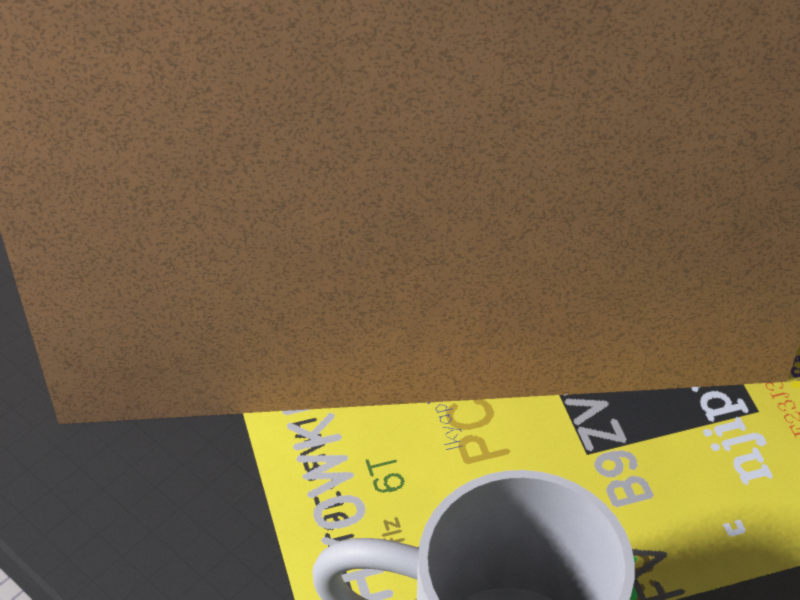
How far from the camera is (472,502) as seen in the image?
1.546ft

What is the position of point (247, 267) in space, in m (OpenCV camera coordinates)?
(-0.055, -0.012, 0.513)

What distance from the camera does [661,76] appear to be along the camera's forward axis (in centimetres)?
45.9

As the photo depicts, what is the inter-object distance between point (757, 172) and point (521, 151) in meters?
0.09

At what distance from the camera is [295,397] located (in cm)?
57.4

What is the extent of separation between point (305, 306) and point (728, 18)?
0.614 feet

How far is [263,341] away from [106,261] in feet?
0.24

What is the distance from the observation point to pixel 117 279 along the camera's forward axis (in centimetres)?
51.3

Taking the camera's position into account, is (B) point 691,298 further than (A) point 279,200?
Yes

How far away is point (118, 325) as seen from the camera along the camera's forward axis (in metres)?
0.53

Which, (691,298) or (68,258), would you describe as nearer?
(68,258)

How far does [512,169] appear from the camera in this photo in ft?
1.59

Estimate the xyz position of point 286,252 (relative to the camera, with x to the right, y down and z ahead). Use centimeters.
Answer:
(-4.1, -1.7, 50.9)

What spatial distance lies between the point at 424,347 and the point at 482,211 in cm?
7.7

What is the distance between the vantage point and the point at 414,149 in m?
0.47

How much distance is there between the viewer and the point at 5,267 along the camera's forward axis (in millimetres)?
632

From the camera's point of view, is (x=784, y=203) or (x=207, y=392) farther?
(x=207, y=392)

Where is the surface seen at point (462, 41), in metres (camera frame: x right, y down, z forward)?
(0.019, -0.081, 0.442)

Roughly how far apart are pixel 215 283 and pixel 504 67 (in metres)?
0.14

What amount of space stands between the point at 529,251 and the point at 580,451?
0.10m

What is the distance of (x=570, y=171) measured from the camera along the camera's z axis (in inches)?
19.24
